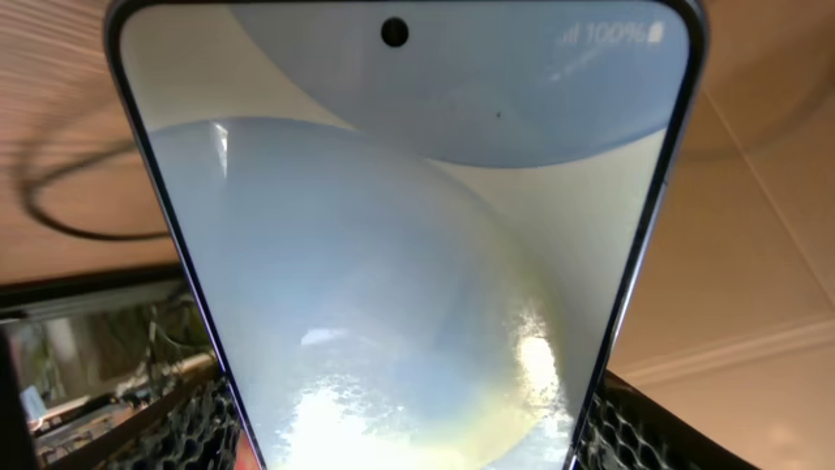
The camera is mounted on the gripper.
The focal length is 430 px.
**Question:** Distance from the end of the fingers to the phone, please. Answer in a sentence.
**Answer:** Distance is 57 millimetres.

